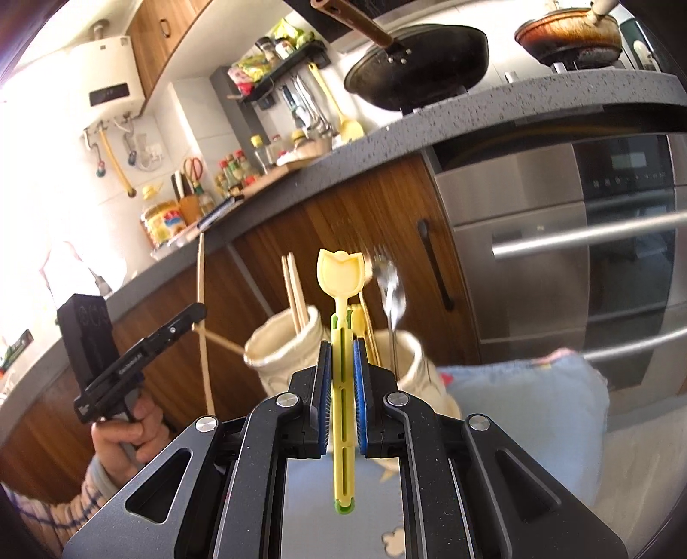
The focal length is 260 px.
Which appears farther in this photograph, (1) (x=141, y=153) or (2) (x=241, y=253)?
(1) (x=141, y=153)

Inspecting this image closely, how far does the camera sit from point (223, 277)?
56.6 centimetres

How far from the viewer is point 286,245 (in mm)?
504

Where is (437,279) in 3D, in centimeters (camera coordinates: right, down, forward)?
(13.6, -0.7, 37.1)

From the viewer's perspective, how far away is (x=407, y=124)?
0.870ft

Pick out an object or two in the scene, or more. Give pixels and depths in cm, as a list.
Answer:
- yellow-green plastic spoon (341,275): 12.9 cm
- light blue cloth (537,409): 18.3 cm
- metal fork (389,280): 21.5 cm
- steel oven (558,258): 27.6 cm

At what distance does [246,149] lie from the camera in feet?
2.748

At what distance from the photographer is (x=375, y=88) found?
1.388 ft

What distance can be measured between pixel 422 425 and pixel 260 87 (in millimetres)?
1122

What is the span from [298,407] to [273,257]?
1.615ft

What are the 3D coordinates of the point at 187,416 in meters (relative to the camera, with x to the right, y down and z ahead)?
(-0.329, 0.277, 0.434)

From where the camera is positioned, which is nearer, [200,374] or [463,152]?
[463,152]

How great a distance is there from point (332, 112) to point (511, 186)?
79.5cm

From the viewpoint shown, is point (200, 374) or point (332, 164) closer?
point (332, 164)

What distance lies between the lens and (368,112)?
2.586 feet

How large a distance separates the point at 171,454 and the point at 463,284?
0.399 metres

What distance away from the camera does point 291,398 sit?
0.080 m

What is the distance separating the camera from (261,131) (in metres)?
0.980
